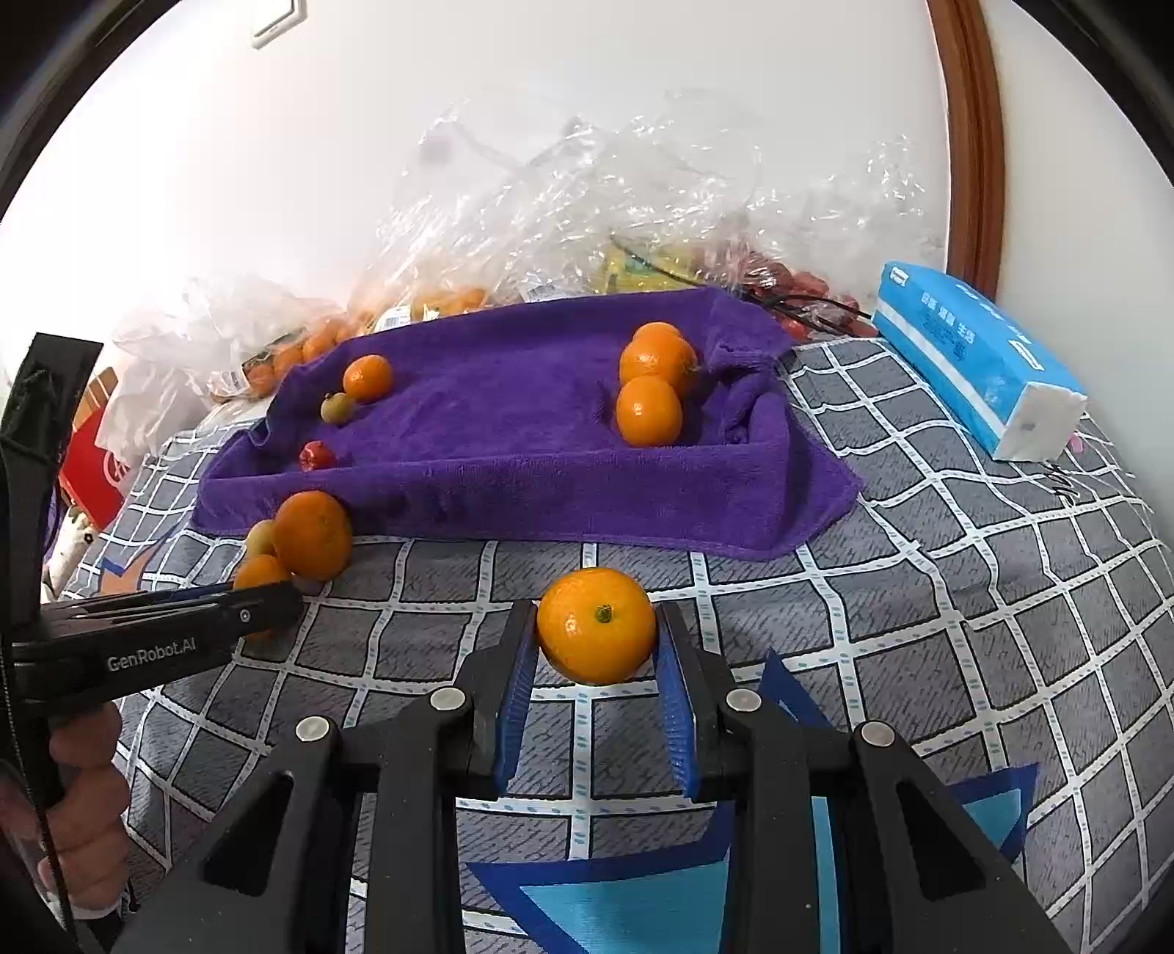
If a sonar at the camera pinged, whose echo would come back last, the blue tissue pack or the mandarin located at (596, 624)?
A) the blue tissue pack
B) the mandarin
A)
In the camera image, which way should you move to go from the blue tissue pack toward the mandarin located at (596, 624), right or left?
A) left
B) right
A)
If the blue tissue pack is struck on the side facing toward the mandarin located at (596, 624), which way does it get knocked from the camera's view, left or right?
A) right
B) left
A)
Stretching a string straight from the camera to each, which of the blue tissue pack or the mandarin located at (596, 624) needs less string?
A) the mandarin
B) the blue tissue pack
A)
